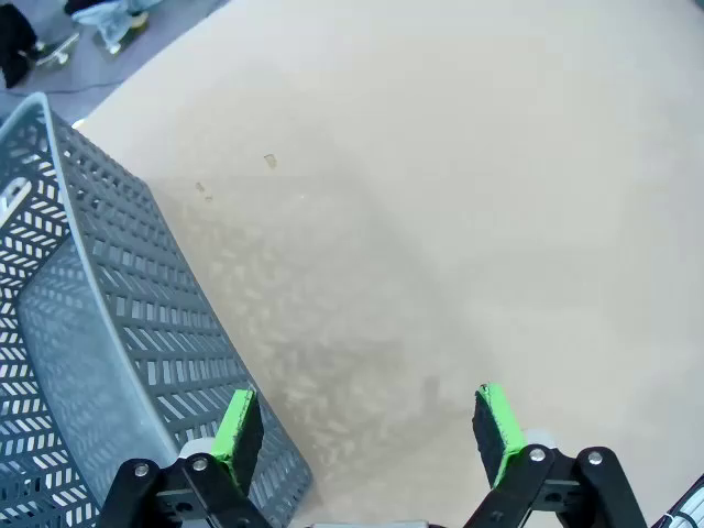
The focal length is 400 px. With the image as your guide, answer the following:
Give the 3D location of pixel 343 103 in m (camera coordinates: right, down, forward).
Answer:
(-0.008, -0.120, 0.281)

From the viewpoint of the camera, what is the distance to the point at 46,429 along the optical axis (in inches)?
9.86

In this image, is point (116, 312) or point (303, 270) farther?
point (303, 270)

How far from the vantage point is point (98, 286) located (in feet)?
0.473

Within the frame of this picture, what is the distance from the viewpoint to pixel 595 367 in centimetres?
22.7

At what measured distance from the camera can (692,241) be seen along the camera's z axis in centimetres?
22.7

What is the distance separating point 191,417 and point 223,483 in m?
0.086

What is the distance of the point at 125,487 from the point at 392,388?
0.188m

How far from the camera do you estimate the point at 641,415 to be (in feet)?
0.705

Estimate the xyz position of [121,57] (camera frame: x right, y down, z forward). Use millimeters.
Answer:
(-1096, -972, 1469)

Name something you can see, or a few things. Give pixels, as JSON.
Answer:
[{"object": "grey mesh basket", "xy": [88, 330]}]

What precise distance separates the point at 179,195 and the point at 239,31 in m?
0.163

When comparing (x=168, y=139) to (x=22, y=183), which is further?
(x=168, y=139)

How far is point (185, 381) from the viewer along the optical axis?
0.560 ft

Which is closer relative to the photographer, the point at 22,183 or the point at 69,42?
the point at 22,183

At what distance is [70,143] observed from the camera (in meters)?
0.181

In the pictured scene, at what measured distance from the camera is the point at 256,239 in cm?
27.2

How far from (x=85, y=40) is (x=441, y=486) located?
2.446m
